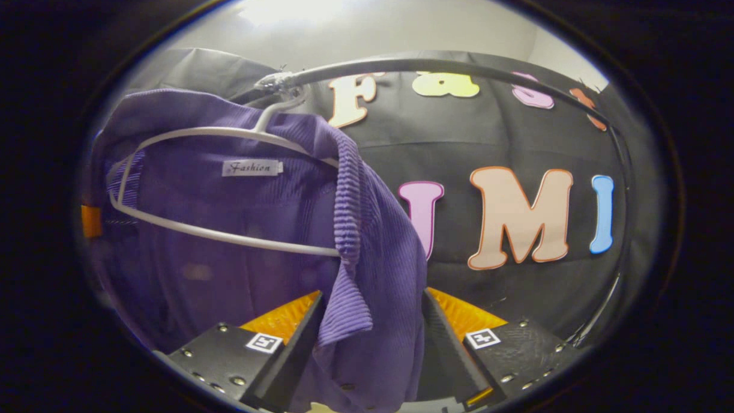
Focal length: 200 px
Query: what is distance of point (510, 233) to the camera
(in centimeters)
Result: approx. 39.6 centimeters
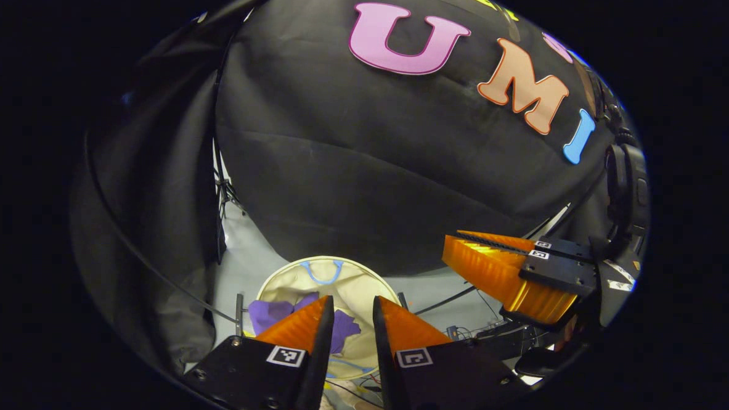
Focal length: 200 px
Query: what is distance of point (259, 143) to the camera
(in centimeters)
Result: approx. 47.3 centimeters
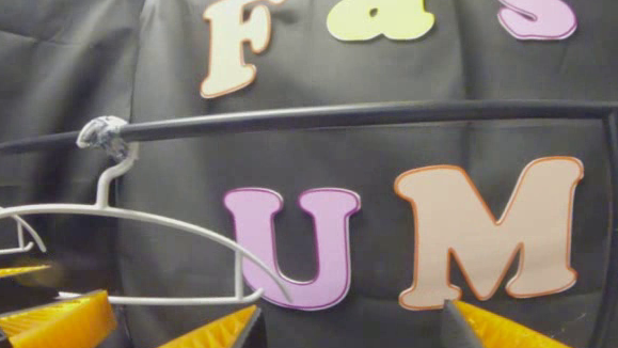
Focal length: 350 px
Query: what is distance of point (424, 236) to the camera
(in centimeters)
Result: approx. 57.1 centimeters
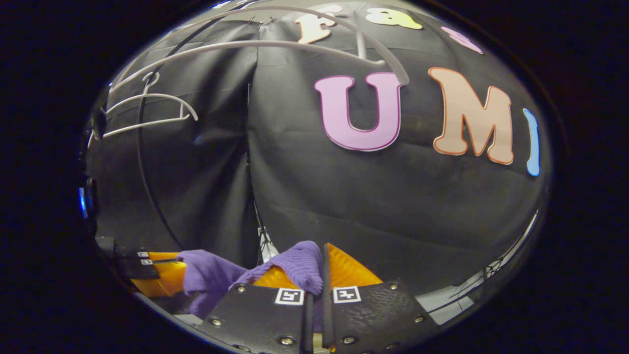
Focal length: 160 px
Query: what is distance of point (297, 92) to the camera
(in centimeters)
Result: approx. 50.7 centimeters
